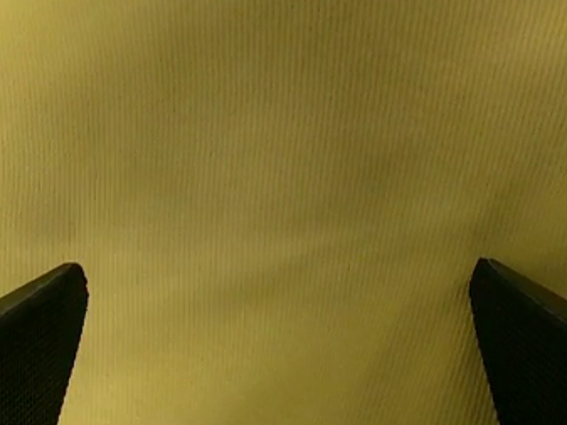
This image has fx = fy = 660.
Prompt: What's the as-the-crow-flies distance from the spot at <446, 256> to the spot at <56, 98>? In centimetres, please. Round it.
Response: about 10 cm

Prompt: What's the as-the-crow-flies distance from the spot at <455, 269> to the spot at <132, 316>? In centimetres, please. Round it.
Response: about 8 cm

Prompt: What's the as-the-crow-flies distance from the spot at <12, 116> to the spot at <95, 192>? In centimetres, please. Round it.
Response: about 3 cm

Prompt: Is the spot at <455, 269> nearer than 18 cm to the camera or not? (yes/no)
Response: yes

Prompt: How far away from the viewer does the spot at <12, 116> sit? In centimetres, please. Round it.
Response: about 16 cm

